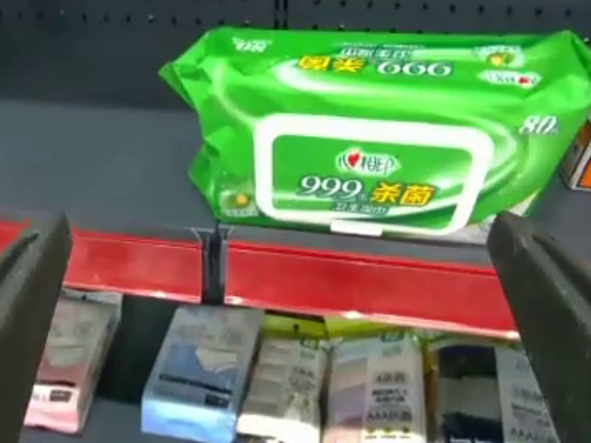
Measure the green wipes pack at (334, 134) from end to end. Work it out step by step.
Real span ≈ 16.6 cm
Endpoints: (203, 133), (571, 137)
Span in pixels = √((571 − 203)² + (137 − 133)²) = 368 px
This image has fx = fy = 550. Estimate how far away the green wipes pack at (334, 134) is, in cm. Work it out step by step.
Distance from the camera = focal length × real span ÷ span in pixels = 550 × 16.6 ÷ 368 = 24.8 cm
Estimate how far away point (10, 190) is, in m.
0.36
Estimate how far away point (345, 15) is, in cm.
49.6
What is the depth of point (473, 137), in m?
0.23
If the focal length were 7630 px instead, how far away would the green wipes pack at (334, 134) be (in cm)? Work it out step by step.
Distance from the camera = focal length × real span ÷ span in pixels = 7630 × 16.6 ÷ 368 = 344.2 cm
